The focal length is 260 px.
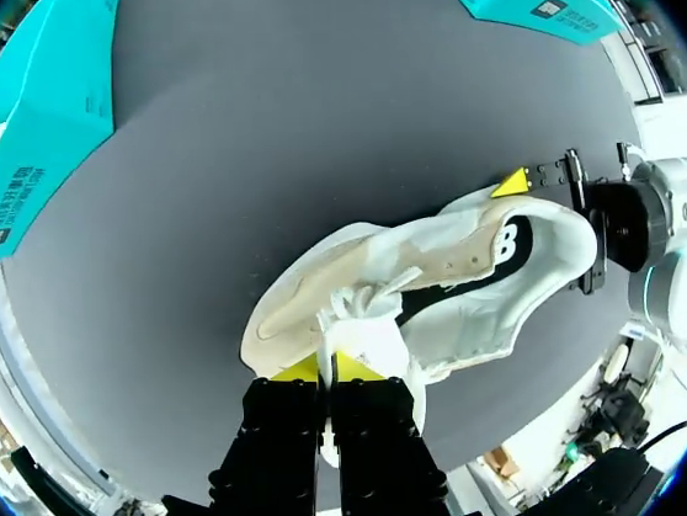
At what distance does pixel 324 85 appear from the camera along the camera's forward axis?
0.624 ft

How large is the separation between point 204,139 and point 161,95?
3.15 inches

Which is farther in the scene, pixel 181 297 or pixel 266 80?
pixel 181 297

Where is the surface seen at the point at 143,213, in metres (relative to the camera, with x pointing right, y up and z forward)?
(-0.188, 0.041, 0.190)

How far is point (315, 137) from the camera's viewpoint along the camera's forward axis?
7.82 inches

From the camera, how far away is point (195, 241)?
0.664 feet

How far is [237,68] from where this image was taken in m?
0.177

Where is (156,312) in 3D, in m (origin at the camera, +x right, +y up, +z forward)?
(-0.186, -0.056, 0.209)

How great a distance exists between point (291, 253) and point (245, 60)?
0.187 metres

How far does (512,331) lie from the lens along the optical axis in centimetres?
14.9

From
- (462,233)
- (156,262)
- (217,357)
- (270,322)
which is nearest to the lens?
(462,233)

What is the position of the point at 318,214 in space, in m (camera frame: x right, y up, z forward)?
(-0.021, 0.035, 0.211)

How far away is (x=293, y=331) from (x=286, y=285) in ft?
0.110

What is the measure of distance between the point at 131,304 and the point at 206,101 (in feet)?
0.715

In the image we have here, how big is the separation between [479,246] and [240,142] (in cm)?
19.6

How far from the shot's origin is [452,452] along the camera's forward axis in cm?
30.3

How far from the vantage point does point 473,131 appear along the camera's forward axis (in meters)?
0.212

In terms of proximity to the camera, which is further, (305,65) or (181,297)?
(181,297)

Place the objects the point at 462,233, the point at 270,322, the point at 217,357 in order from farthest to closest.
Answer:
1. the point at 217,357
2. the point at 270,322
3. the point at 462,233

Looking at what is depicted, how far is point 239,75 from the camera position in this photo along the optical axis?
179mm

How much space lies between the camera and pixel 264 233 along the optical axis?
8.21 inches

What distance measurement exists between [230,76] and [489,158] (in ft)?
0.851

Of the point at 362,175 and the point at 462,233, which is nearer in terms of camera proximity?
the point at 462,233
